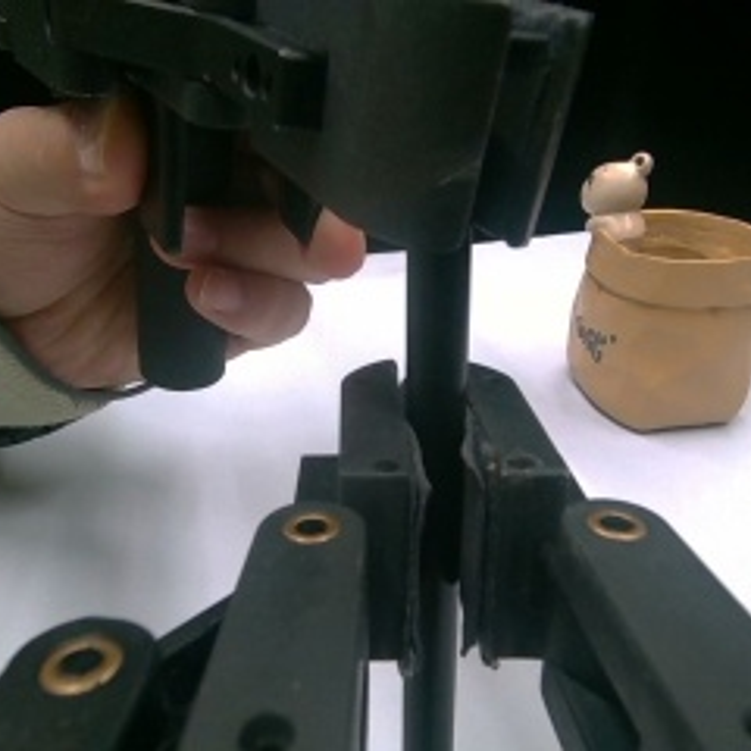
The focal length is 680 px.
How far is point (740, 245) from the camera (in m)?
0.283
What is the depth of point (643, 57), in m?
1.039
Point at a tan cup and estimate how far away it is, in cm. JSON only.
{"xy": [677, 286], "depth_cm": 25.5}
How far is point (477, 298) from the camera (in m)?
0.429
